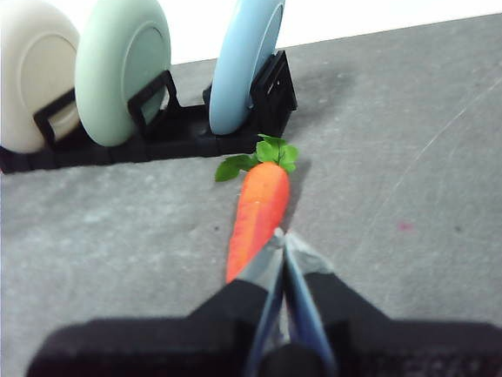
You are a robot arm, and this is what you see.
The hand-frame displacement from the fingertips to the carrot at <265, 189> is 0.016 m to the left, 0.062 m down and 0.179 m forward.
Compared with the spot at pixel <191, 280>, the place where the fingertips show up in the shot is higher.
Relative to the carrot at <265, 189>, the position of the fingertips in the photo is lower.
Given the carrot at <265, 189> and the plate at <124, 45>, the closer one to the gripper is the carrot.
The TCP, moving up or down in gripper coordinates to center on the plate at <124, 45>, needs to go 0.041 m up.
